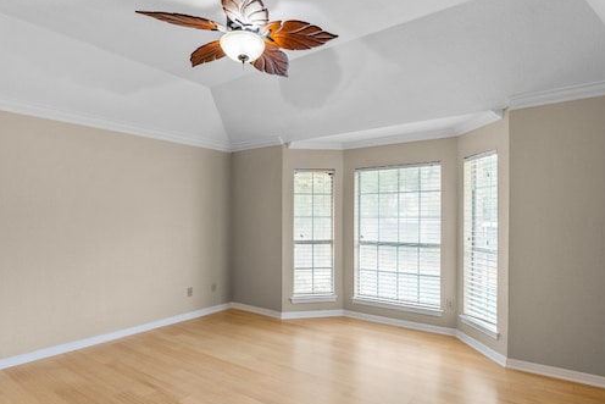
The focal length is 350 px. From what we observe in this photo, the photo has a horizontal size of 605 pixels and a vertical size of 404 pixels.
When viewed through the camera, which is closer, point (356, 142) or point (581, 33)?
point (581, 33)

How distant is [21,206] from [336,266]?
3.54m

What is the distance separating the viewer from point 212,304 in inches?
207

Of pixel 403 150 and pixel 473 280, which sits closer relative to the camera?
pixel 473 280

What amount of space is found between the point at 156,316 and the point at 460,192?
4076 mm

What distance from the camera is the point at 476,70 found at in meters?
3.00

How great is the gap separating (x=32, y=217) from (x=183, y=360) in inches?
81.3

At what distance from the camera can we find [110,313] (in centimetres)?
423

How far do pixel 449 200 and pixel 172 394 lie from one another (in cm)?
343

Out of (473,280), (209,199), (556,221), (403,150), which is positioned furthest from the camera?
(209,199)

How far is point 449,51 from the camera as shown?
2923 mm

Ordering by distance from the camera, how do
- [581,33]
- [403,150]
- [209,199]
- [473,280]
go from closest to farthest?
[581,33] → [473,280] → [403,150] → [209,199]

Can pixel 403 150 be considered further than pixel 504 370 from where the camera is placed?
Yes

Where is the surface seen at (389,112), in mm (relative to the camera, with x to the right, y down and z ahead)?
(958, -959, 3846)

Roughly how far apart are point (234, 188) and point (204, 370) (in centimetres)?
288

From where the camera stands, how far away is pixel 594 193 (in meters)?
2.73

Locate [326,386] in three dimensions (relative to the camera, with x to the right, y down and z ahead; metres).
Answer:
(0.20, 1.54, 2.85)

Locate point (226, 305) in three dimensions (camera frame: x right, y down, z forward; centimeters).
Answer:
(-115, 160, 543)

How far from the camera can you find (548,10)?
2341 mm

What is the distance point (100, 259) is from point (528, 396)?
4.46 m

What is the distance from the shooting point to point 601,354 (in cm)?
263

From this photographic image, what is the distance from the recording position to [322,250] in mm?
4996

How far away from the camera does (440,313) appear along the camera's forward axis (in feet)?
13.4
